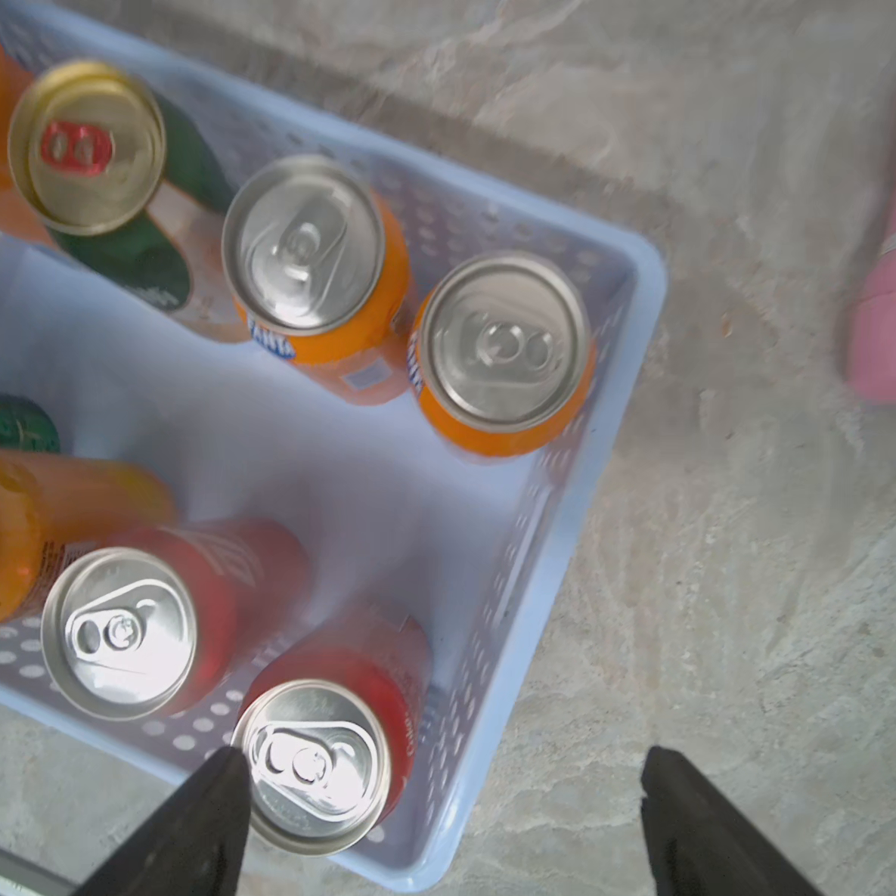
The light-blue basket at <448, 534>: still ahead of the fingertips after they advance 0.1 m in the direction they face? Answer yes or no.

Yes.

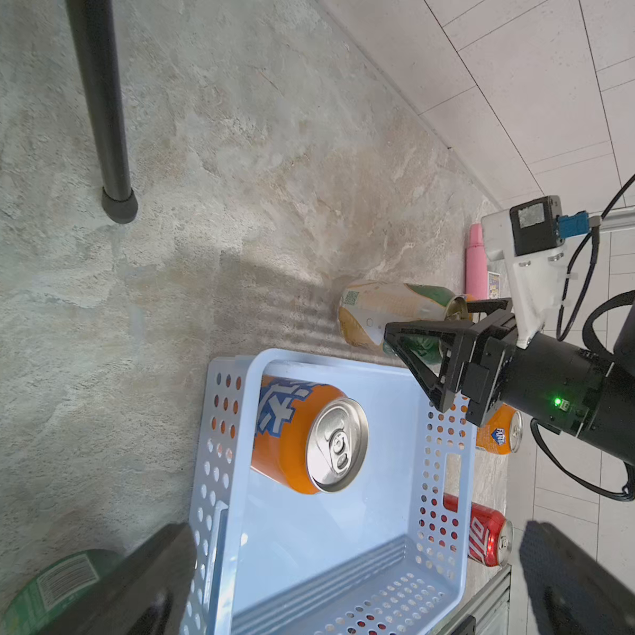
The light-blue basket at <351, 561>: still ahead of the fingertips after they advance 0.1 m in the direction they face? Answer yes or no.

Yes.

